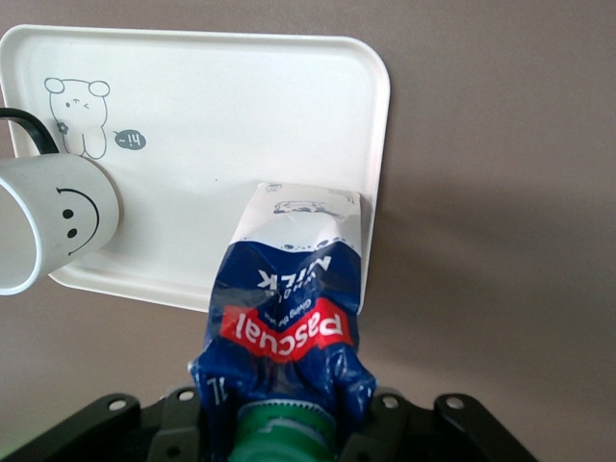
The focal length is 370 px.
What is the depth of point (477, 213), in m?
0.264
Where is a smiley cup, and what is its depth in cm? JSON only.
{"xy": [54, 226], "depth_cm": 25.2}
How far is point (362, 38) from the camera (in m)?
0.244
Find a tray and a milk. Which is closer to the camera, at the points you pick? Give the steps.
Tray: pixel (241, 115), depth ≈ 27.5 cm
Milk: pixel (289, 299), depth ≈ 12.9 cm
Compare the depths: 12.9 < 27.5
Closer to the camera: milk
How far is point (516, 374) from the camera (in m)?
0.297
